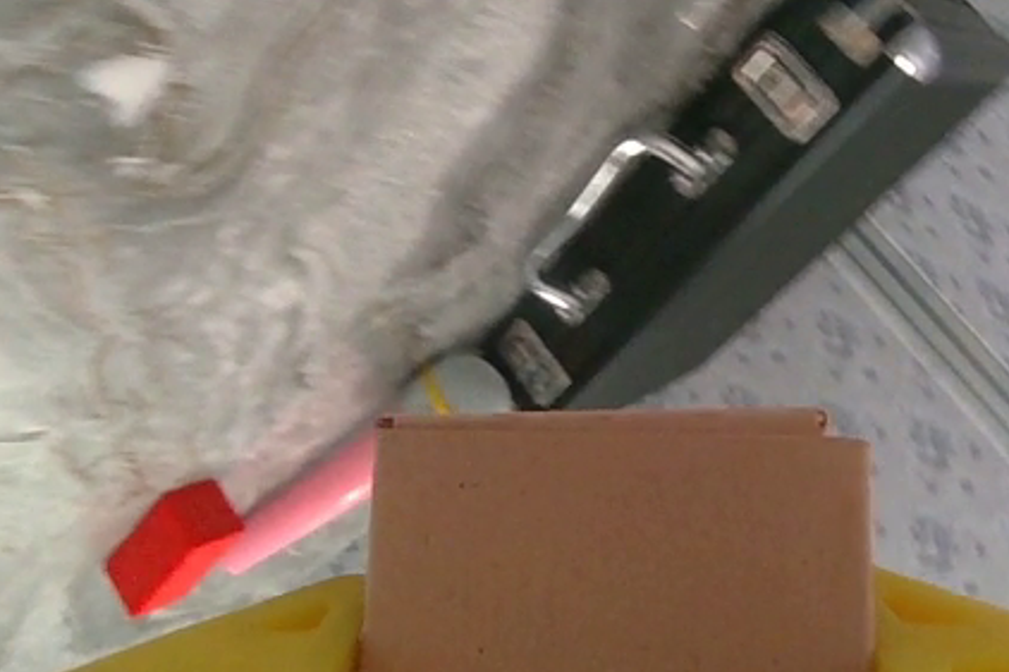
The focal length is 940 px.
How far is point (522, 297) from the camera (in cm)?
49.4
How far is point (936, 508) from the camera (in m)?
0.829
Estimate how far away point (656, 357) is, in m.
0.512
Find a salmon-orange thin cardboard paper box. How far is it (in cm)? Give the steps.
Position in the image: (620, 630)
Edge pixels: (367, 627), (873, 627)
Size in pixels = 873 - 367 = 506 px
Real size ≈ 3.9 cm
Depth = focal length · real size / size in pixels = 940 · 3.9 / 506 = 7.2 cm
